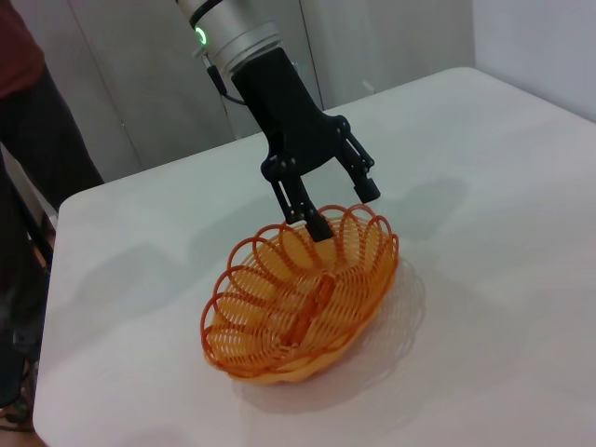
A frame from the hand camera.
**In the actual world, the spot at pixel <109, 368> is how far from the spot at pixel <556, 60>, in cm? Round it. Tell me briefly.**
Close to 57 cm.

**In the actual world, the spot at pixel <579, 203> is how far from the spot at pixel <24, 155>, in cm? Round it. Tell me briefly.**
Close to 112 cm.

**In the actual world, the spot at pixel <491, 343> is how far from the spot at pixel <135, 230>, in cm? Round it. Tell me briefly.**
Close to 40 cm.

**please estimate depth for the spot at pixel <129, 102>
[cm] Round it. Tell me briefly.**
The depth is 181 cm.

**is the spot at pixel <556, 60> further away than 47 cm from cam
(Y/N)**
Y

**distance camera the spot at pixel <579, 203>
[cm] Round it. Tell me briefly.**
52 cm, roughly.

